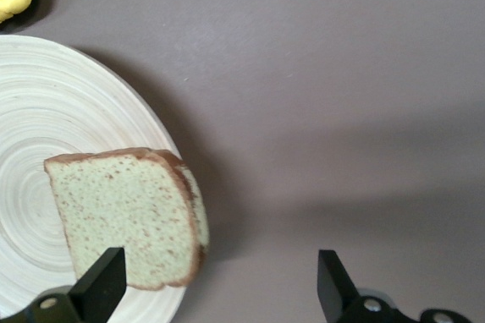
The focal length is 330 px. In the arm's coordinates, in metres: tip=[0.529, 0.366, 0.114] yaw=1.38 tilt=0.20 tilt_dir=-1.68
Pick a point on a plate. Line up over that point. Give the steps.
Plate: pixel (46, 101)
Where the gripper would land: (258, 191)
Gap right in the image ≈ -0.174 m
Gap up in the image ≈ 0.077 m
Image right, in the arm's axes = (cos(yaw), sin(yaw)) = (cos(1.38), sin(1.38)) = (0.190, 0.982)
Image up, in the arm's axes = (-sin(yaw), cos(yaw)) = (-0.982, 0.190)
Move = gap right * image right + gap up * image up = -0.174 * (0.190, 0.982) + 0.077 * (-0.982, 0.190) = (-0.109, -0.156) m
New position = tip + move = (0.529, 0.366) + (-0.109, -0.156) = (0.420, 0.210) m
Distance to move = sqrt((-0.109)^2 + (-0.156)^2) = 0.190 m
Lined up before moving (within 0.02 m)? 0.190 >= 0.02, so no
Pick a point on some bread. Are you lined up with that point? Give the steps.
Bread: pixel (134, 199)
Where the gripper would land: (258, 191)
Gap right in the image ≈ -0.084 m
Gap up in the image ≈ 0.006 m, after correcting for the viewing angle (in raw pixels, the point is below the landing spot)
Image right, in the arm's axes = (cos(yaw), sin(yaw)) = (cos(1.38), sin(1.38)) = (0.190, 0.982)
Image up, in the arm's axes = (-sin(yaw), cos(yaw)) = (-0.982, 0.190)
Move = gap right * image right + gap up * image up = -0.084 * (0.190, 0.982) + 0.006 * (-0.982, 0.190) = (-0.022, -0.081) m
New position = tip + move = (0.529, 0.366) + (-0.022, -0.081) = (0.507, 0.285) m
Distance to move = sqrt((-0.022)^2 + (-0.081)^2) = 0.084 m
Lined up (within 0.02 m)? 0.084 >= 0.02, so no
